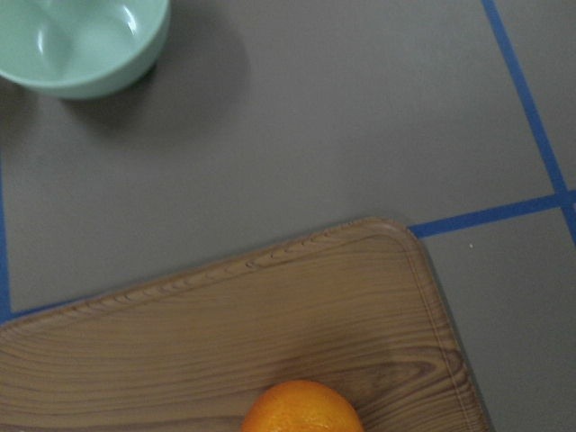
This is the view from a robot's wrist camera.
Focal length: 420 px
What's the distance from my viewpoint to the surface at (x=201, y=220)?
=> 11.7 inches
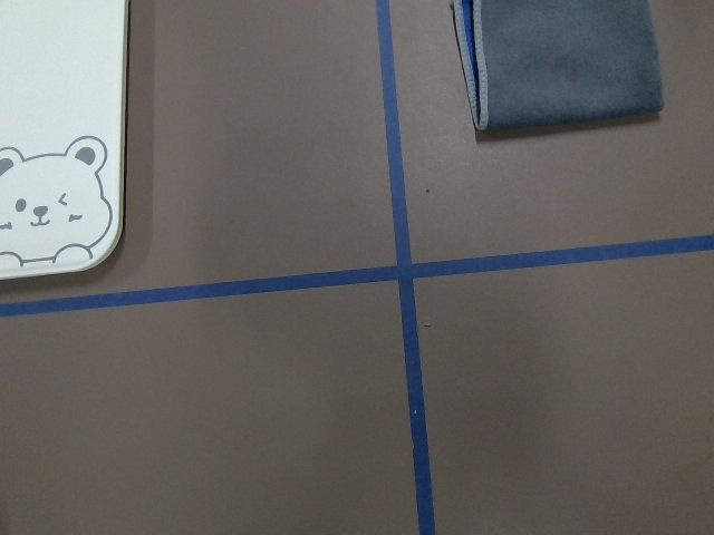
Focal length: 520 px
What's the distance from my viewpoint to the surface at (x=39, y=346)?
=> 14.8 inches
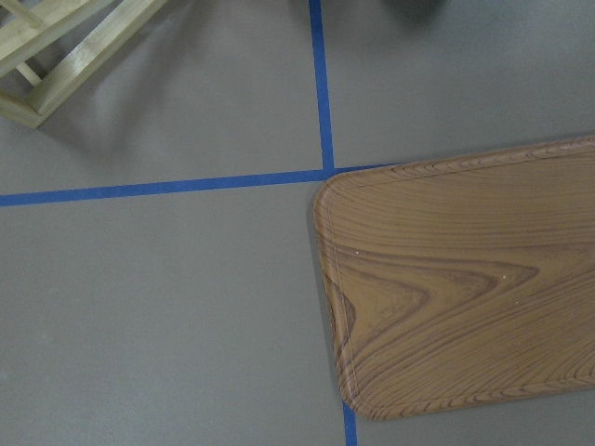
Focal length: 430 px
What's the distance from my viewpoint to the surface at (x=88, y=308)?
=> 15.1 inches
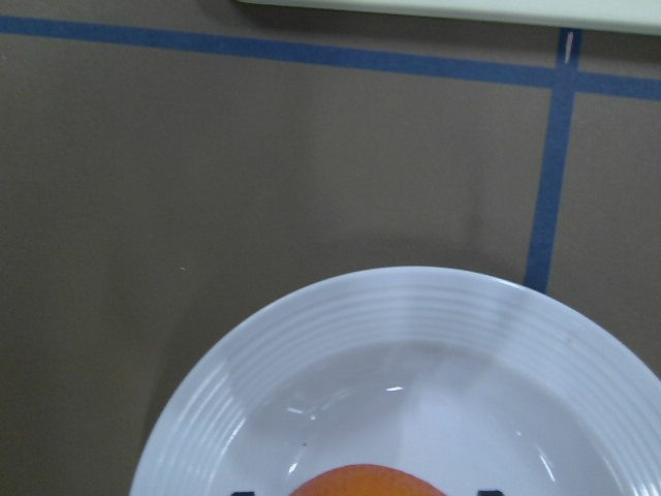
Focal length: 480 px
What's the distance from my viewpoint to the surface at (x=301, y=140)?
=> 9.2 inches
